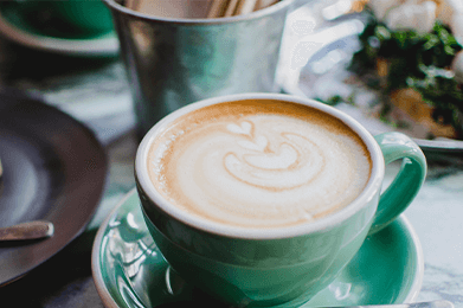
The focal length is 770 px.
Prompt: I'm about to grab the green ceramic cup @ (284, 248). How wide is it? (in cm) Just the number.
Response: 11.2

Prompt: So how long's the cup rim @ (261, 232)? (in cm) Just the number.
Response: 10.2

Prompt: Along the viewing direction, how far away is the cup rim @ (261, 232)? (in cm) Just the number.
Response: 30.2

